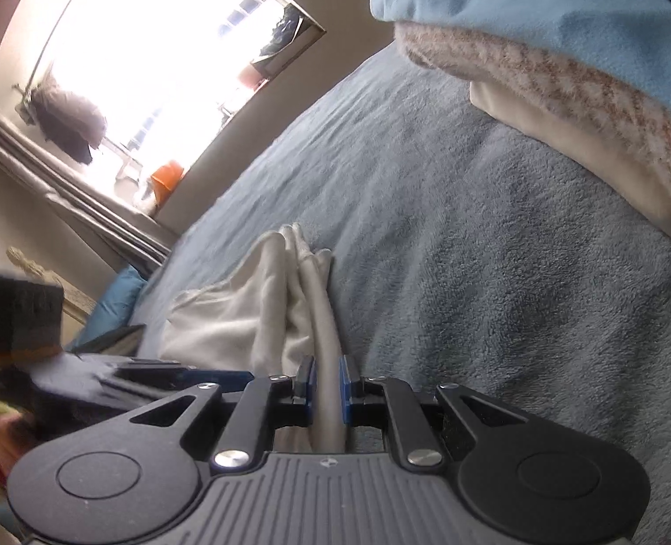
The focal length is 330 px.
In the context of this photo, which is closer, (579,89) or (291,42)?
(579,89)

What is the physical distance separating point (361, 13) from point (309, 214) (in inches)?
49.44

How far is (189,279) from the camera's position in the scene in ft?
2.063

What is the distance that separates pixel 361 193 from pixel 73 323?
66.82 inches

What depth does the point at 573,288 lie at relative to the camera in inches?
4.83

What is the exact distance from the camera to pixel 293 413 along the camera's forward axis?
8.9 centimetres

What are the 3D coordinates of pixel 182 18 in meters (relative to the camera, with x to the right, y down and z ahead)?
(-1.004, -1.702, 1.518)

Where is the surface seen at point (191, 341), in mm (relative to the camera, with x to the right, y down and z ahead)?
(-138, 65, 288)

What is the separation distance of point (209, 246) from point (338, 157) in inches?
14.21

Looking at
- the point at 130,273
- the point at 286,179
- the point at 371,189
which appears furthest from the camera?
the point at 130,273

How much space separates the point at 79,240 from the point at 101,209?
237 mm

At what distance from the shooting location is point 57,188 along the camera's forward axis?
51.25 inches

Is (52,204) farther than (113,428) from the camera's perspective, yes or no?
Yes

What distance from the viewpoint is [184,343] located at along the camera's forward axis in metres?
0.292

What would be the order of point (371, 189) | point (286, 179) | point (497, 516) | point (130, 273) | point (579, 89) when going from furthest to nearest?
1. point (130, 273)
2. point (286, 179)
3. point (371, 189)
4. point (579, 89)
5. point (497, 516)

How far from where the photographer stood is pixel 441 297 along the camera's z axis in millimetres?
178

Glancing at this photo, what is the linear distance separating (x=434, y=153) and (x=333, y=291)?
14.9 cm

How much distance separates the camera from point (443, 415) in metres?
0.079

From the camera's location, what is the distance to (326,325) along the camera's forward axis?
0.737ft

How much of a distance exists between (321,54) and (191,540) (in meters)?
1.545

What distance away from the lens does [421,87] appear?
381 millimetres

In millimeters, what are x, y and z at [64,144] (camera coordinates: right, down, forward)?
(-1685, -822, 1418)

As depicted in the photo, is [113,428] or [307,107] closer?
[113,428]
